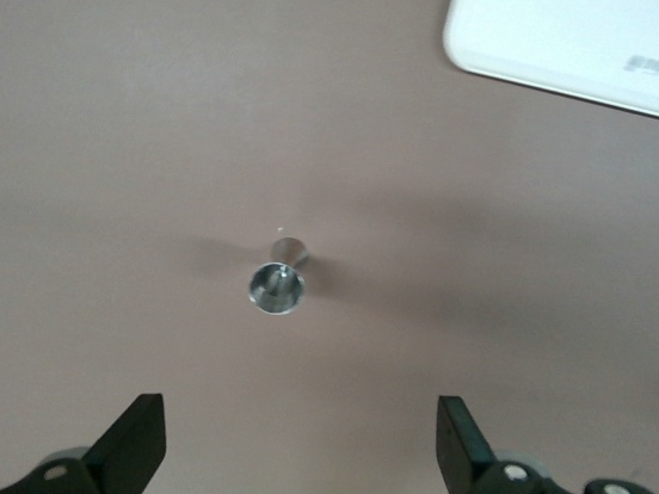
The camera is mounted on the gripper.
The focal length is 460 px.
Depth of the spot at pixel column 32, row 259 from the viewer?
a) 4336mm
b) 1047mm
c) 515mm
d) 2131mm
c

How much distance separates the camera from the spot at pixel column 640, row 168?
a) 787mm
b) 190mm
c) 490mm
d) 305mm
c

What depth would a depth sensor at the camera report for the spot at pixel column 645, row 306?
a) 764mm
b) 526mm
b

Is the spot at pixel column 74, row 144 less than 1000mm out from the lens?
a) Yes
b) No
a

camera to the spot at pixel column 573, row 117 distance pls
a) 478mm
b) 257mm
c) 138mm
a

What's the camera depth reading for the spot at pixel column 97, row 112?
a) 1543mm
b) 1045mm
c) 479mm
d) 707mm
c

